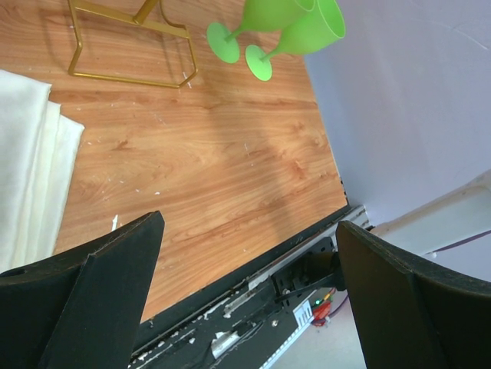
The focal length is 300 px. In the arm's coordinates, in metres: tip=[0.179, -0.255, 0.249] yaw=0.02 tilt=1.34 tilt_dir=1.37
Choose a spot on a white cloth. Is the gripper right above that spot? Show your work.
White cloth: at (40, 140)
Spot straight below the gripper: (90, 262)
Gap right in the image ≈ -0.076 m
Gap up in the image ≈ 0.105 m
Image right, in the arm's axes = (cos(yaw), sin(yaw)) = (cos(0.02), sin(0.02)) = (1.000, 0.020)
Image up, in the arm's axes = (-sin(yaw), cos(yaw)) = (-0.020, 1.000)
Move = gap right · image right + gap up · image up = -0.076 · (1.000, 0.020) + 0.105 · (-0.020, 1.000) = (-0.078, 0.103) m
Target = tip + move = (0.179, -0.255) + (-0.078, 0.103) = (0.101, -0.152) m
Distance to move = √((-0.078)² + 0.103²) = 0.129 m
Lined up (within 0.02 m)? 0.129 ≥ 0.02, so no
